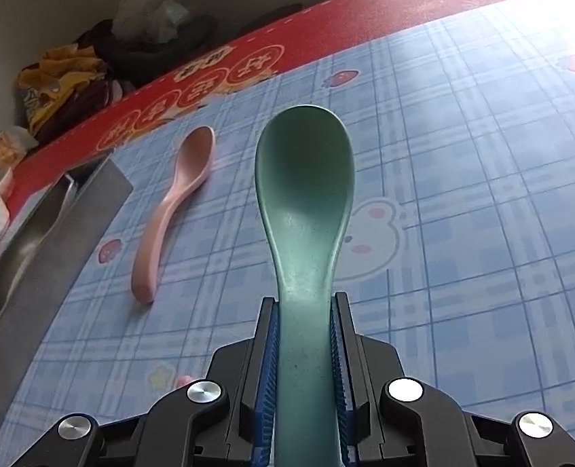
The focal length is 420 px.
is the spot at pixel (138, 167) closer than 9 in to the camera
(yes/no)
no
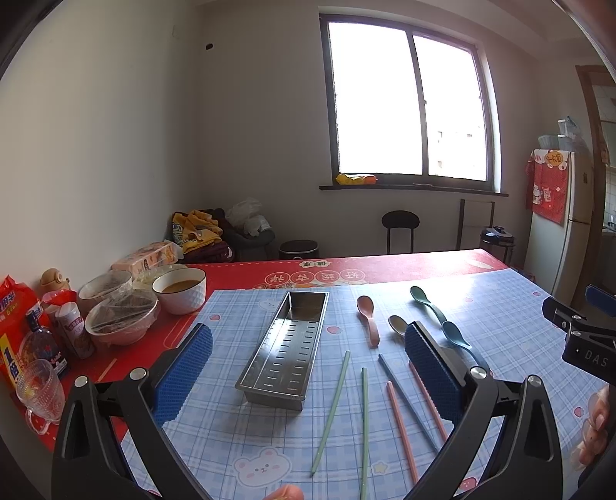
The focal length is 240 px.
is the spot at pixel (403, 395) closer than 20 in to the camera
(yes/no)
yes
